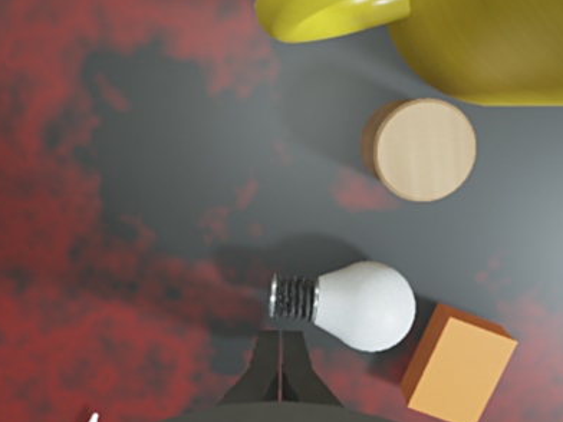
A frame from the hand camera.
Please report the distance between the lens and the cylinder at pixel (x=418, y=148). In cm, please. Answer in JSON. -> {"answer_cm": 13.9}
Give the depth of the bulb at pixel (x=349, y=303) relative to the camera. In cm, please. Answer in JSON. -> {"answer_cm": 15.1}
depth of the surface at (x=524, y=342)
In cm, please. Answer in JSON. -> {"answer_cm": 17.9}
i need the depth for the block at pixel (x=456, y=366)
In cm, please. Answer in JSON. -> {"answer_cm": 16.7}
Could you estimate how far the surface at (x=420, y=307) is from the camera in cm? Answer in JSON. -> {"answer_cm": 17.7}
